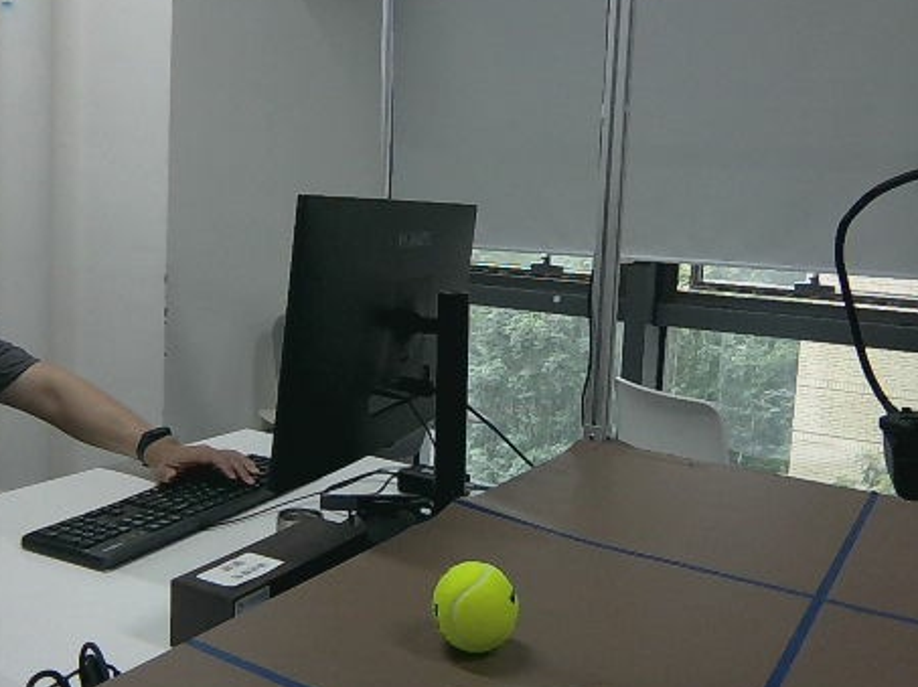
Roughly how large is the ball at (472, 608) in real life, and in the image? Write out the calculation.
Actual span ≈ 6.5 cm
Endpoints: (444, 637), (506, 575)
Span in the image = √((506 - 444)² + (637 - 575)²) = 88 px
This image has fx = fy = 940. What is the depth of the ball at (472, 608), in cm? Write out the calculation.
Depth = focal length · actual span / span in the image = 940 · 6.5 / 88 = 69.4 cm
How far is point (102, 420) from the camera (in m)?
1.450
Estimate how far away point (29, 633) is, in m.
0.931
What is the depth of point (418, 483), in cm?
137.3
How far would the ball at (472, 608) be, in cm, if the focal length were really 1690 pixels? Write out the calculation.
Depth = focal length · actual span / span in the image = 1690 · 6.5 / 88 = 124.8 cm
